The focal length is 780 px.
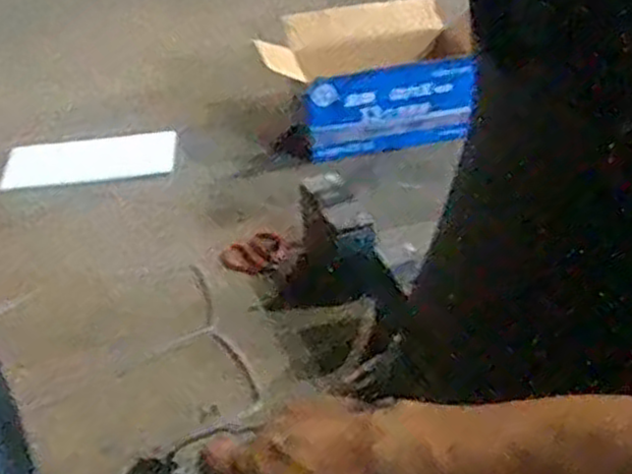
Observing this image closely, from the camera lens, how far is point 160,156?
1797mm

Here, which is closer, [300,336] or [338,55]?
[300,336]

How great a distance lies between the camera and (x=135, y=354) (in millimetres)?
1330

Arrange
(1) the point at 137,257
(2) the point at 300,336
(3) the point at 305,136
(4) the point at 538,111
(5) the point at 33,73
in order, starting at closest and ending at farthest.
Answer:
1. (4) the point at 538,111
2. (2) the point at 300,336
3. (1) the point at 137,257
4. (3) the point at 305,136
5. (5) the point at 33,73

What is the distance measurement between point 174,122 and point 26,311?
763 mm

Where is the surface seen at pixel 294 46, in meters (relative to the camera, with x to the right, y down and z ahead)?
(-0.050, -0.449, 1.829)

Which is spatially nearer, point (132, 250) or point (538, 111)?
point (538, 111)

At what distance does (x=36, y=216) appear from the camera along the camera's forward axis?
166.0 cm

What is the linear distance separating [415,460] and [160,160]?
144.5 cm

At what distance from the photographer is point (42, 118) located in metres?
1.941

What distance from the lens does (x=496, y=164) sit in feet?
2.085

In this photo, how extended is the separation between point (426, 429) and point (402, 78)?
1.315 meters

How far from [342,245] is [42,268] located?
62.0 cm

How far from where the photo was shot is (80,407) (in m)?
1.257

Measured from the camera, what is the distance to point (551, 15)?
0.524 m

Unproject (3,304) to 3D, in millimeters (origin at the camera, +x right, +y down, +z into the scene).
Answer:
(-555, 120, 1412)

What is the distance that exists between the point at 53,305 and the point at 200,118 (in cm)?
78.9

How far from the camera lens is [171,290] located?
1429 mm

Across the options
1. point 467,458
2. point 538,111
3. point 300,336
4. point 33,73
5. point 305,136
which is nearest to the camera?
point 467,458

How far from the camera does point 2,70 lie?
6.259ft

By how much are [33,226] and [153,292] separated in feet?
1.202

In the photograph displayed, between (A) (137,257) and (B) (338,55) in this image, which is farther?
(B) (338,55)

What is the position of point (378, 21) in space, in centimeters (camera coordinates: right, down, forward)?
(14.6, -50.5, 181.4)
